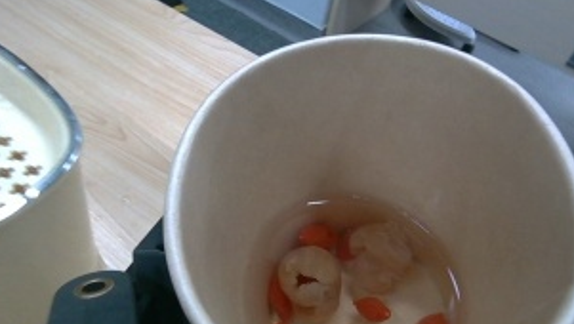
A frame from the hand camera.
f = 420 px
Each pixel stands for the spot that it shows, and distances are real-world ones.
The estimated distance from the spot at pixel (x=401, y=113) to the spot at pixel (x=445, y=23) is seventy-five inches.
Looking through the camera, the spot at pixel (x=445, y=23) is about seventy inches away.
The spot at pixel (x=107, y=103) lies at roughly fifteen inches from the camera.
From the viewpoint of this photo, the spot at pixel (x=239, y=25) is sixty-six inches away.
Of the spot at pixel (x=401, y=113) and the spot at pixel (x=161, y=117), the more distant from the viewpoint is the spot at pixel (x=161, y=117).
